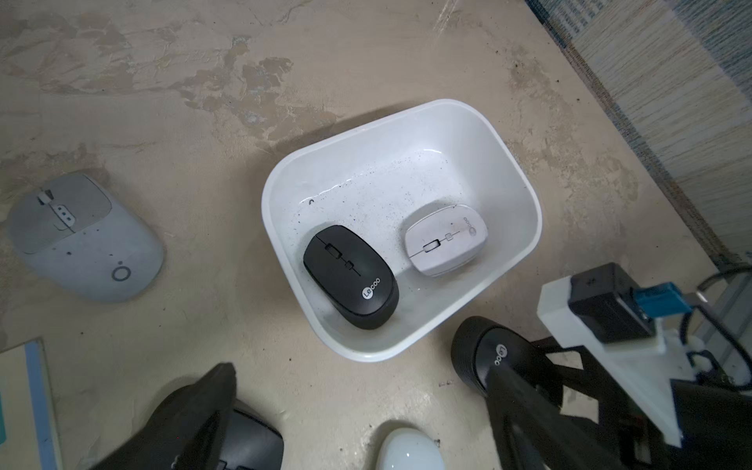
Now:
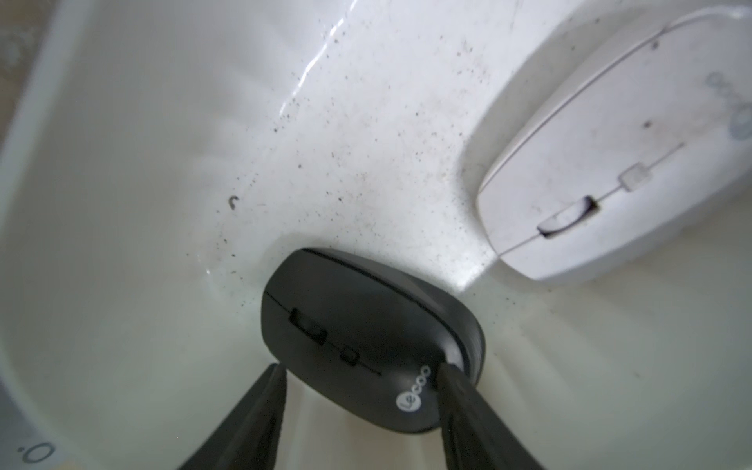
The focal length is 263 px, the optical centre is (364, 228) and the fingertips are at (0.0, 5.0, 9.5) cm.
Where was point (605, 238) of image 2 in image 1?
[442, 256]
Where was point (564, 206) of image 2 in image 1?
[431, 241]
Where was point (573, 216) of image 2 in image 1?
[433, 246]
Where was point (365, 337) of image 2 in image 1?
[358, 260]
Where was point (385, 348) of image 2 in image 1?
[364, 266]
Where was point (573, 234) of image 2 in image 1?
[433, 252]
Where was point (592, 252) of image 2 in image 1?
[439, 261]
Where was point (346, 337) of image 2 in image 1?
[350, 258]
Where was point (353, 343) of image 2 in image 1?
[352, 260]
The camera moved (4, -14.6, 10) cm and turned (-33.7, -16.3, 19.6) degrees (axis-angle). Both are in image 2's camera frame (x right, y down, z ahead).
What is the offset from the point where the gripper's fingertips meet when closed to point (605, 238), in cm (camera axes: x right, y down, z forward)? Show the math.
In image 1: (442, 256)
Lens distortion: small
Corrected for the turn = (442, 256) rotated by (33.7, 16.3, -19.6) degrees = (532, 27)
Shift in y = 27 − 238 = -211 px
Pixels from centre = 27 − 228 = -201 px
Depth = (focal length × move down − pixels from centre × move ahead) / shift = (263 × (-14.6) − (-201) × 10) / (-211) = (-3839.8 − (-2010)) / (-211) = -1829.8 / (-211) = 8.7 cm
Right of the camera = (x − centre x) × depth / focal length = (605 − 364) × 8.7 / 263 = 8.0 cm
Down from the camera = (y − centre y) × depth / focal length = (238 − 228) × 8.7 / 263 = 0.3 cm
From the fingertips = (right, down, depth) − fingertips = (8.0, 0.3, 8.7) − (0.0, 5.0, 9.5) = (8.0, -4.7, -0.8) cm
Between the fingers? no
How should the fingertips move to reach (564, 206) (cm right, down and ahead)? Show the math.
In image 1: (431, 241)
Lens distortion: small
Corrected for the turn = (431, 241) rotated by (33.7, 16.3, -19.6) degrees = (513, 11)
Shift in y = 11 − 206 = -195 px
Pixels from centre = 11 − 228 = -217 px
Depth = (focal length × move down − pixels from centre × move ahead) / shift = (263 × (-14.6) − (-217) × 10) / (-195) = (-3839.8 − (-2170)) / (-195) = -1669.8 / (-195) = 8.6 cm
Right of the camera = (x − centre x) × depth / focal length = (564 − 364) × 8.6 / 263 = 6.5 cm
Down from the camera = (y − centre y) × depth / focal length = (206 − 228) × 8.6 / 263 = -0.7 cm
From the fingertips = (right, down, depth) − fingertips = (6.5, -0.7, 8.6) − (0.0, 5.0, 9.5) = (6.5, -5.7, -0.9) cm
Between the fingers? no
